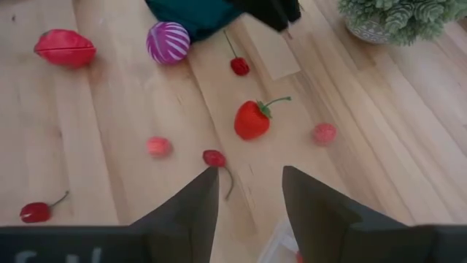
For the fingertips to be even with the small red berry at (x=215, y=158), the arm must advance 140 millimeters.
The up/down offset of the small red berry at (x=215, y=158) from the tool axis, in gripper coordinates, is 63 millimeters down.
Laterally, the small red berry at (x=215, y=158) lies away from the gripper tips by 29 millimeters left.
